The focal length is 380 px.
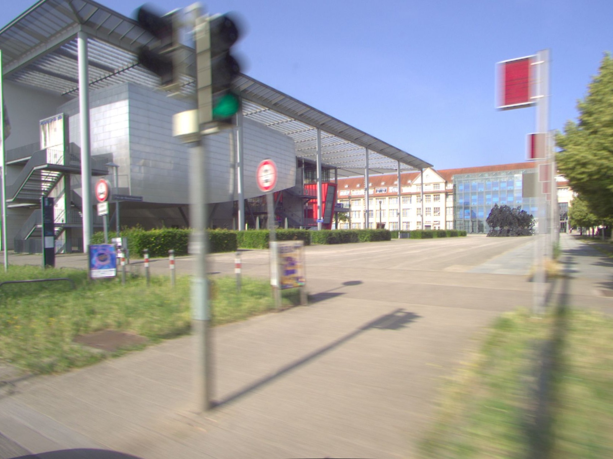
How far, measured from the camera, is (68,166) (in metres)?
29.4

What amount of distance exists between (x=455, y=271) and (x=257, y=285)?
7.20 meters

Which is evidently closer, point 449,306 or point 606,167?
point 449,306

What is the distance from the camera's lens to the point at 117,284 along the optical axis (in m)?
10.3

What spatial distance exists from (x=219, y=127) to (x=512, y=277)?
393 inches

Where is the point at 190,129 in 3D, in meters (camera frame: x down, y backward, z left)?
(-0.77, -3.11, 0.93)

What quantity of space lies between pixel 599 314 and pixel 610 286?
4060mm

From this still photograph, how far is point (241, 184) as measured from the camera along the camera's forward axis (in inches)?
1663

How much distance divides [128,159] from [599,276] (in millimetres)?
33486

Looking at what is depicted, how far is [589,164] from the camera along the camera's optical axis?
14.2m

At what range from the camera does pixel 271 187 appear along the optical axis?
24.6 feet

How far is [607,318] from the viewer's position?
5.54 meters

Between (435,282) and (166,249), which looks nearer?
(435,282)

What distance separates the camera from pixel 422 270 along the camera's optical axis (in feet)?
41.8

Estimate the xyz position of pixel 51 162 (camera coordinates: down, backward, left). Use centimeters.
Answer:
(-527, -3241, 2091)

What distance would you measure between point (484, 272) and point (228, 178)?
3407 cm

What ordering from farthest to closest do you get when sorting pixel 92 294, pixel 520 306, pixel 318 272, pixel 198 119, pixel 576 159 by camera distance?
pixel 576 159
pixel 318 272
pixel 92 294
pixel 520 306
pixel 198 119

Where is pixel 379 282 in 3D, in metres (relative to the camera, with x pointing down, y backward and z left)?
(1.41, -10.28, -2.03)

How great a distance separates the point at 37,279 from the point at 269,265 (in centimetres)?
753

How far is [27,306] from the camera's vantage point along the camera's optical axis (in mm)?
7144

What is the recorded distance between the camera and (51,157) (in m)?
32.4

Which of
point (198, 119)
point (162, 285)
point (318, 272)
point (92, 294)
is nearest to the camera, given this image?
point (198, 119)

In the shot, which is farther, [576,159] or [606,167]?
[576,159]
